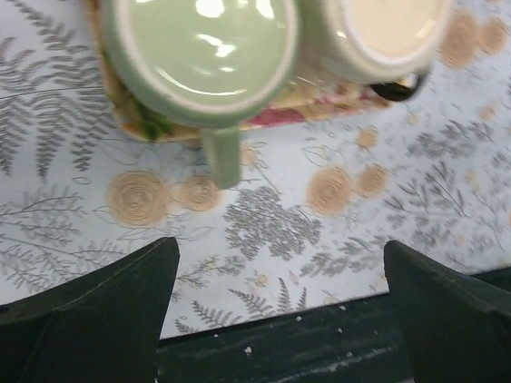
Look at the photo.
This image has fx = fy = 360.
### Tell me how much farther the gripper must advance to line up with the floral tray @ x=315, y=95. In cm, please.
about 15.0 cm

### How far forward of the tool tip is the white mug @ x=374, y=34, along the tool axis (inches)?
about 3.7 in

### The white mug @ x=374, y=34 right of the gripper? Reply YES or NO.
YES

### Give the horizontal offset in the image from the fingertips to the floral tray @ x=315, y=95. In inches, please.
1.0 in to the right

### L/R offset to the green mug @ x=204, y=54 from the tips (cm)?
3.1 cm to the left

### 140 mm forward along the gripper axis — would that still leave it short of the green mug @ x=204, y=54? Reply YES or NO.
NO

